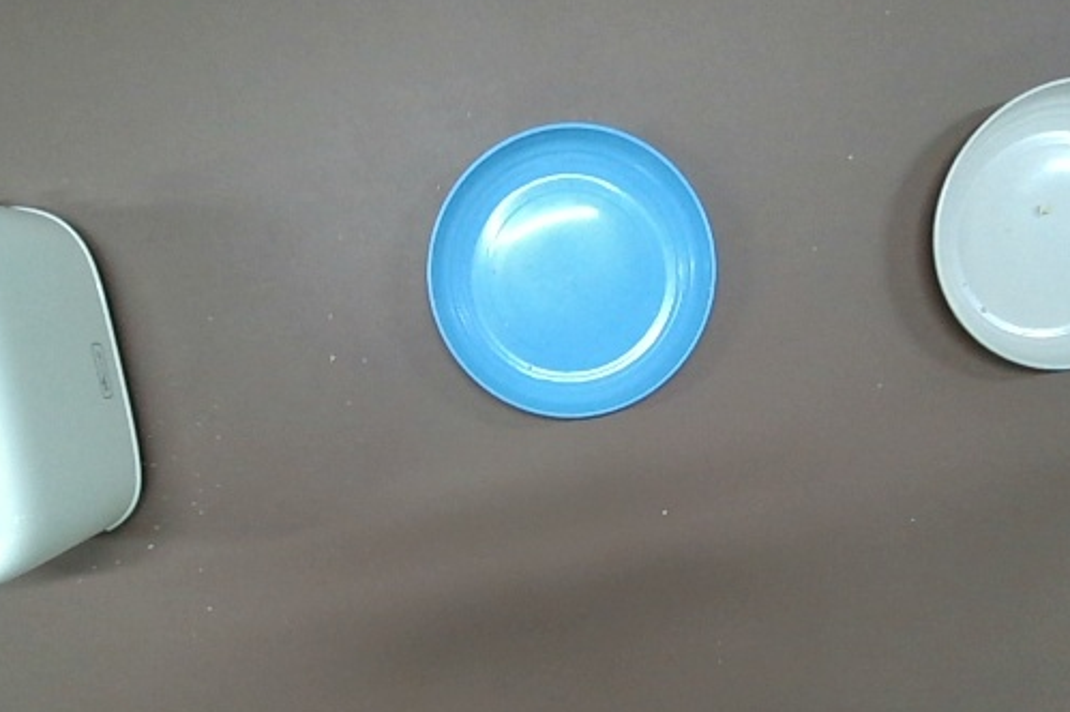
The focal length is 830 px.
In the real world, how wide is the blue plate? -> 19.8 centimetres.
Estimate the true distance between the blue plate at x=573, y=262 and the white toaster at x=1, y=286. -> 35.4 centimetres.
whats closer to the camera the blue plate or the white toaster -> The white toaster.
